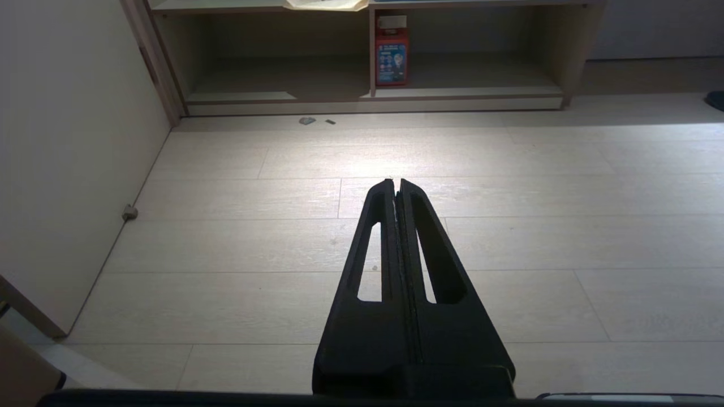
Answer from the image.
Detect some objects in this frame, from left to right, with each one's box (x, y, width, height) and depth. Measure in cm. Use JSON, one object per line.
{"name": "white door", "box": [0, 0, 170, 336], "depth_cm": 97.0}
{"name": "wooden shelf unit", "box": [150, 0, 455, 116], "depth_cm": 184.8}
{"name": "red box", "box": [375, 28, 34, 58], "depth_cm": 147.1}

